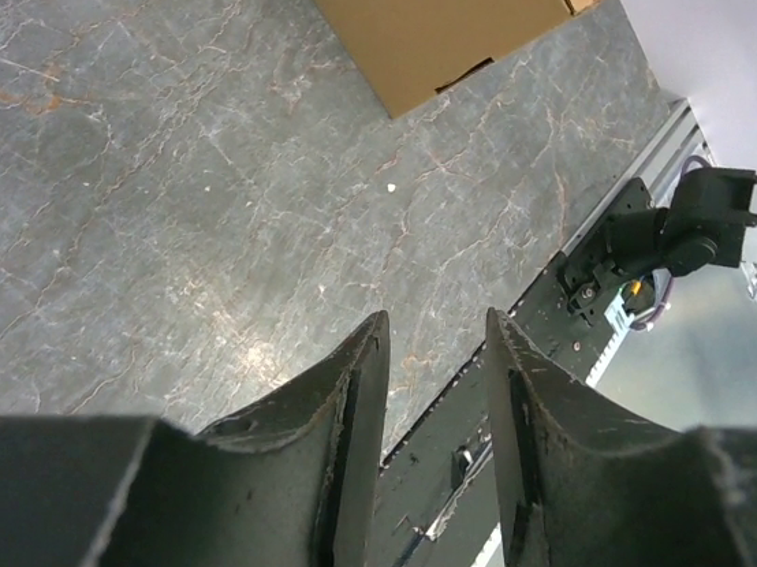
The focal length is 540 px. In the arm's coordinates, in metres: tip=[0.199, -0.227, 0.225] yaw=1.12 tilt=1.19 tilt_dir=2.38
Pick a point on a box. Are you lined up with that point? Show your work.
Box: pixel (427, 3)
Going straight down, the gripper lands at: (218, 347)
Gap right in the picture ≈ 0.081 m
Gap up in the picture ≈ 0.211 m
Picture right, in the arm's axes = (cos(yaw), sin(yaw)) = (cos(1.12), sin(1.12)) = (0.436, 0.900)
Picture up, in the arm's axes = (-sin(yaw), cos(yaw)) = (-0.900, 0.436)
Move = gap right * picture right + gap up * picture up = 0.081 * (0.436, 0.900) + 0.211 * (-0.900, 0.436) = (-0.155, 0.165) m
New position = tip + move = (0.199, -0.227) + (-0.155, 0.165) = (0.044, -0.062) m
Distance to move = sqrt((-0.155)^2 + 0.165^2) = 0.226 m
Lined up (within 0.02 m)? 0.226 >= 0.02, so no
